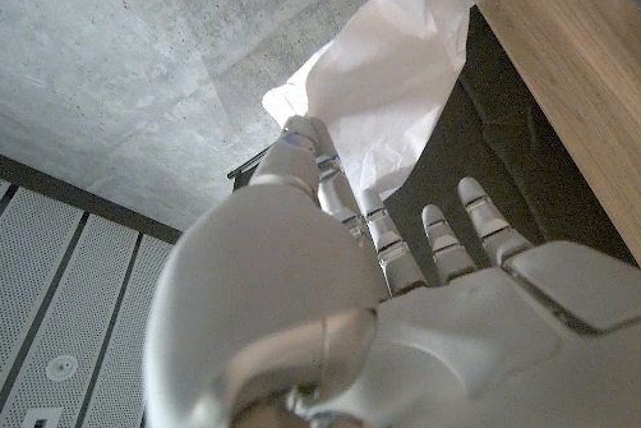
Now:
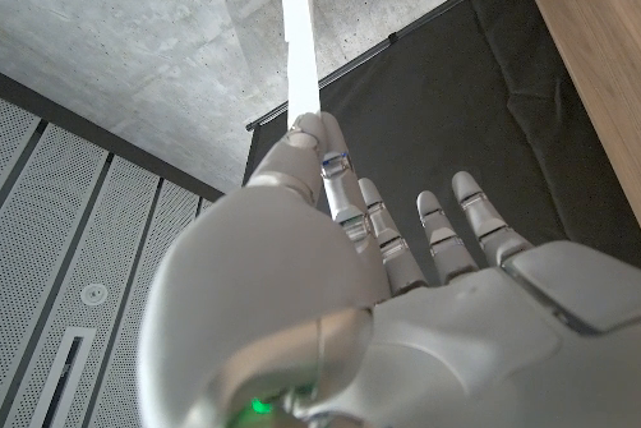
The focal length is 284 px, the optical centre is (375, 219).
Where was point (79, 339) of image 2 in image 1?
[42, 422]
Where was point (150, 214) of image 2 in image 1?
[127, 274]
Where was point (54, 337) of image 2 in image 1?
[12, 424]
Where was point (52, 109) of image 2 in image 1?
[24, 172]
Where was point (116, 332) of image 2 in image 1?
[86, 412]
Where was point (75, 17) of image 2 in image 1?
[50, 82]
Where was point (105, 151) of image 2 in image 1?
[80, 211]
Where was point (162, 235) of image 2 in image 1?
[142, 295]
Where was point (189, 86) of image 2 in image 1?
[168, 140]
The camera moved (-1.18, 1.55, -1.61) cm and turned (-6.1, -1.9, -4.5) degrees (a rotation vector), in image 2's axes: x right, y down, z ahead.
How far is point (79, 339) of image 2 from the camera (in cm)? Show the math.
Same point in image 1: (42, 422)
Lens distortion: small, but non-square pixels can throw off triangulation
Depth by eye ~ 92.8 cm
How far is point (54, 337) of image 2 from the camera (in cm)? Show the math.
Same point in image 1: (12, 424)
Lens distortion: small, but non-square pixels can throw off triangulation
Depth by eye ~ 88.0 cm
